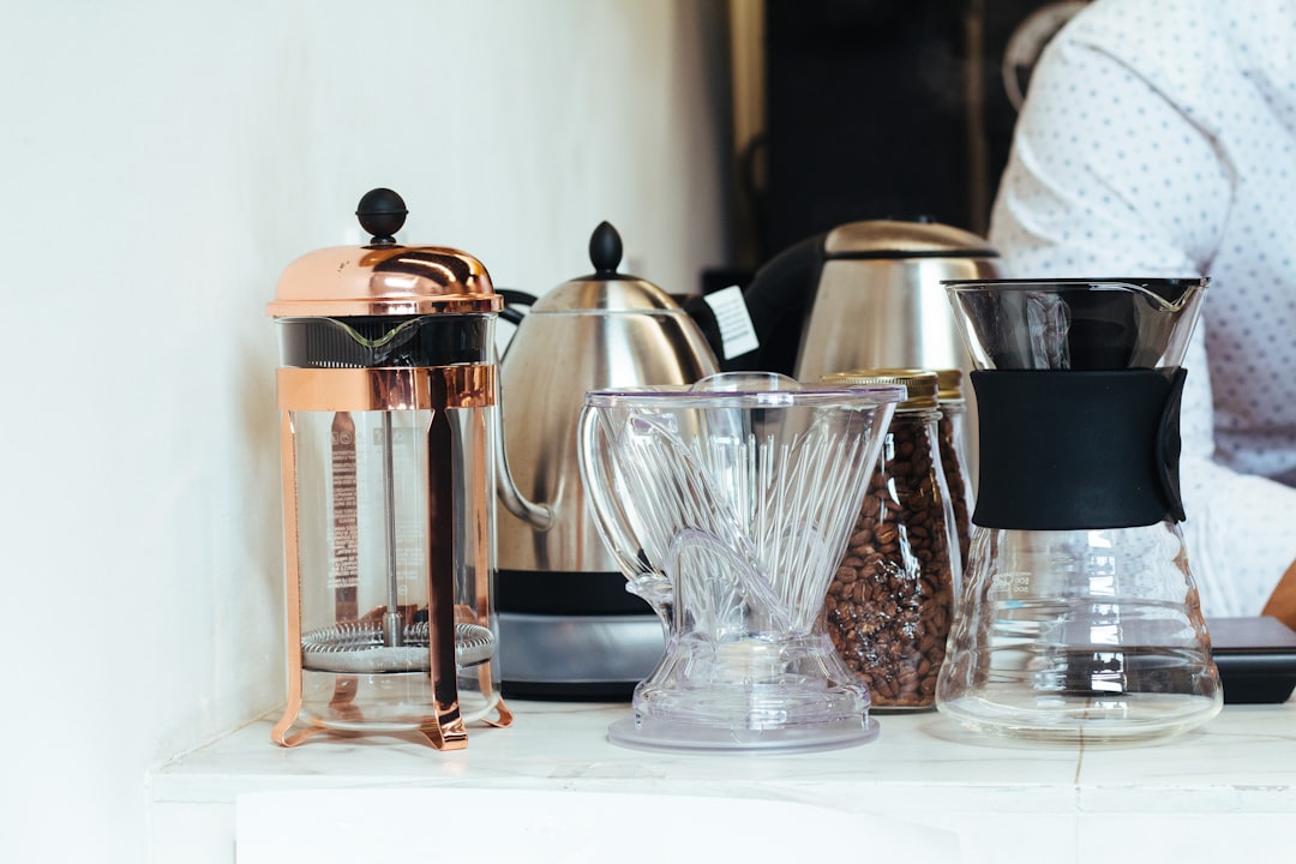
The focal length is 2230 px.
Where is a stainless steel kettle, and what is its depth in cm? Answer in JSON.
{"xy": [541, 456], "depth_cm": 115.9}
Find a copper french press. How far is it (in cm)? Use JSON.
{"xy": [389, 489], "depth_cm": 104.2}
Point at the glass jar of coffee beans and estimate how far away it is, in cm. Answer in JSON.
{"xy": [900, 556], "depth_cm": 107.4}
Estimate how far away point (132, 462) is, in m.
0.989
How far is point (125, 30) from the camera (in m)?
0.985
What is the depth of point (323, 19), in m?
1.197
